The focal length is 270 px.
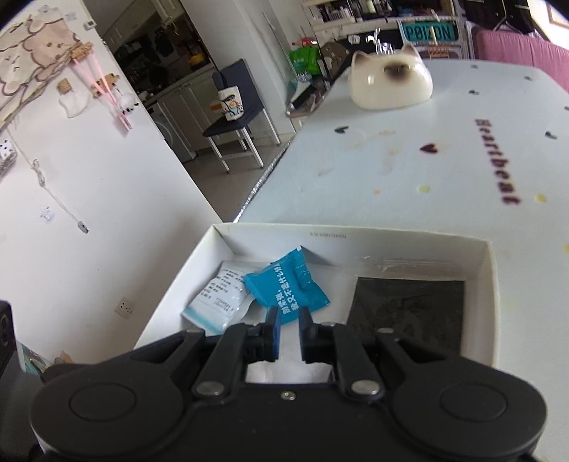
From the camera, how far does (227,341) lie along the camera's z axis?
0.286 ft

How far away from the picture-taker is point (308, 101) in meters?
1.875

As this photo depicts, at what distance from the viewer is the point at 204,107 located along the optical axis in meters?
2.118

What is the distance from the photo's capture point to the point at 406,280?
0.206m

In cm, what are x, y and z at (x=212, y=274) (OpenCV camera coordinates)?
(-8.4, 3.1, 28.2)

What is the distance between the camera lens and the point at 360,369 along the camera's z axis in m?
0.068

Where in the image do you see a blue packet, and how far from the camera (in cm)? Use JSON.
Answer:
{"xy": [286, 286], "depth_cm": 22.9}

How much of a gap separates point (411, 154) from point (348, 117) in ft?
0.636

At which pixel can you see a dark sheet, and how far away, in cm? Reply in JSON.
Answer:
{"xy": [409, 312], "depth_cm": 18.7}

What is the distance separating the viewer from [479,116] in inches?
13.09

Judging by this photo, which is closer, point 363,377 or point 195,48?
point 363,377

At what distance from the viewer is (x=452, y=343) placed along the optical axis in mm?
158

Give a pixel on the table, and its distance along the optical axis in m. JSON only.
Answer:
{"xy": [391, 177], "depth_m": 0.310}

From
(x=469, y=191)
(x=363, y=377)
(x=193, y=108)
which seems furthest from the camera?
(x=193, y=108)

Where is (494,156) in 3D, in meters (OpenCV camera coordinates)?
(0.279, -0.123, 0.265)

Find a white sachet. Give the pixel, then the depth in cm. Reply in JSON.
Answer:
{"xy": [221, 302], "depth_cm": 23.7}

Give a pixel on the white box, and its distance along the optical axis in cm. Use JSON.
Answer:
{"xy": [492, 284], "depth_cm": 13.6}

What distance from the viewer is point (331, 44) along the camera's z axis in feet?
4.693

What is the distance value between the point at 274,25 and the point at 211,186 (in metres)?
1.500

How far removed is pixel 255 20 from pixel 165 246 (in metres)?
1.739

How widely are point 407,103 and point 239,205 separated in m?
1.456

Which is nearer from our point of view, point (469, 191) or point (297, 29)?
point (469, 191)
